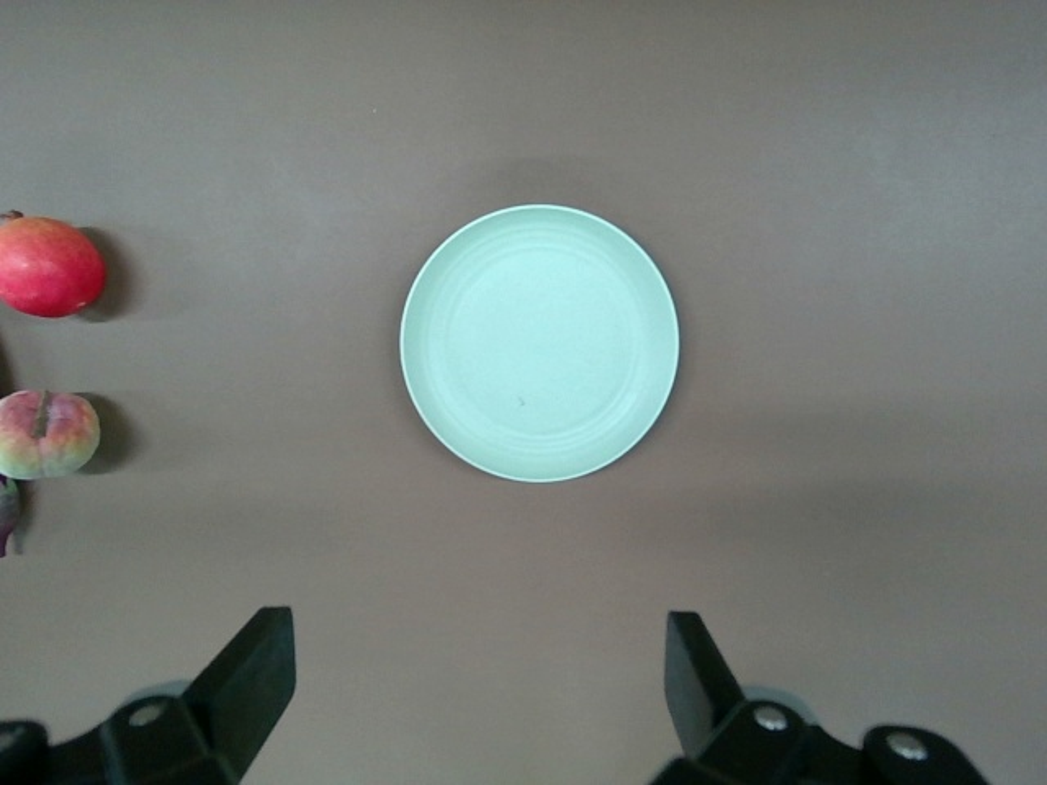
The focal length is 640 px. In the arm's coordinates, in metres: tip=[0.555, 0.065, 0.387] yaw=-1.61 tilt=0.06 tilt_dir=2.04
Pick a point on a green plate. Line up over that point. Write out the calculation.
Green plate: at (540, 340)
Where the gripper would land: (532, 401)
Offset right in the image ≈ 0.007 m
Offset up in the image ≈ 0.051 m
Image right, in the arm's axes = (cos(yaw), sin(yaw)) = (cos(-1.61), sin(-1.61)) = (-0.039, -0.999)
Image up, in the arm's axes = (-sin(yaw), cos(yaw)) = (0.999, -0.039)
Move = offset right * image right + offset up * image up = 0.007 * (-0.039, -0.999) + 0.051 * (0.999, -0.039) = (0.051, -0.009) m
Goal = tip + move = (0.555, 0.065) + (0.051, -0.009) = (0.606, 0.056) m
Distance to move = sqrt(0.051^2 + (-0.009)^2) = 0.052 m
Lined up before moving (within 0.02 m)? 0.052 >= 0.02, so no
